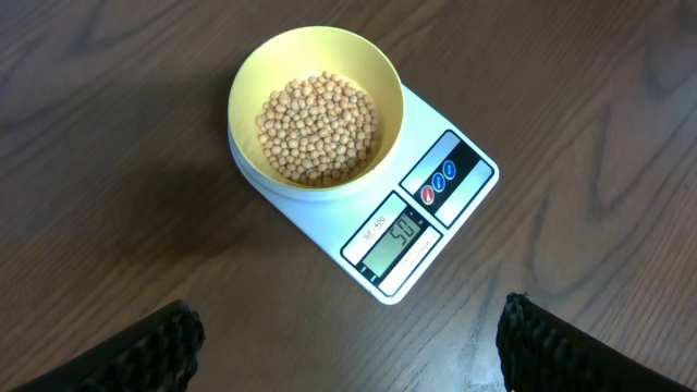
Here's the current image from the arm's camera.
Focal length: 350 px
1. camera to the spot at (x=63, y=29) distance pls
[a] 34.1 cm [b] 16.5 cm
a
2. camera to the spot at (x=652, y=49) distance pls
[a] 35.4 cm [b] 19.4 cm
a
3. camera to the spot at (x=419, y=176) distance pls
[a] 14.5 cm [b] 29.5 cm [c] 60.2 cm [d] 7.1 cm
b
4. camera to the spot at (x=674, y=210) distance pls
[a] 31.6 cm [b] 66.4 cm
a
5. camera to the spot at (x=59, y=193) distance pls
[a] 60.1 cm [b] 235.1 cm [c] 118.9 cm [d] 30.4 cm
d
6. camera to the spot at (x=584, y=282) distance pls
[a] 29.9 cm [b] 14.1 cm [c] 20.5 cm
a
